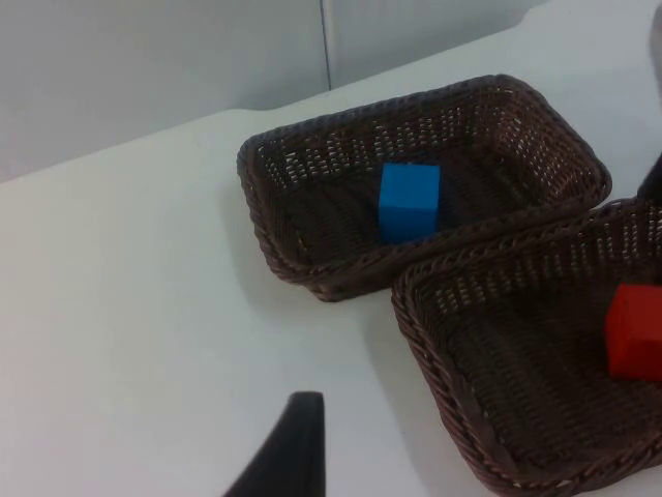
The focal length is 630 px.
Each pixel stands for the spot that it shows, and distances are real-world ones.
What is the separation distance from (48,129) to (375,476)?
0.495 metres

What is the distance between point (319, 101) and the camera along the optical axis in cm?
74.3

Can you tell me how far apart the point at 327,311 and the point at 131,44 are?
0.348 meters

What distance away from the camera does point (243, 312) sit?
0.549 metres

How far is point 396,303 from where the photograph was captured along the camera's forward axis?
46.9 cm

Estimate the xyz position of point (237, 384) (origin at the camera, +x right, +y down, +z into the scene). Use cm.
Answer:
(-7.8, 9.9, 50.3)

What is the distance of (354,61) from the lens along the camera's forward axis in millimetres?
783

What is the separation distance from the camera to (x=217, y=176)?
0.670m

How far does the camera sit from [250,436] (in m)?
0.474

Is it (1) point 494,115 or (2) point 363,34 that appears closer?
(1) point 494,115

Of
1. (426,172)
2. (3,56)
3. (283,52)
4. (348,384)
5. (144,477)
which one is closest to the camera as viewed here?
(144,477)

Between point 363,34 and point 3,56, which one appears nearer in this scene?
point 3,56

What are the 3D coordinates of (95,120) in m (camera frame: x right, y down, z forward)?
(-0.259, -0.151, 0.690)

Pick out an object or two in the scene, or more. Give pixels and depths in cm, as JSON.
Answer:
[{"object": "counter", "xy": [133, 311], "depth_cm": 56.0}]

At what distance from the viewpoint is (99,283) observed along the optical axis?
584mm

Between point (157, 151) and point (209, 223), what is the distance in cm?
13.7

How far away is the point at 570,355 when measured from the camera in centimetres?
48.5

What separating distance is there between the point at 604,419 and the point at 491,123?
31.3 centimetres
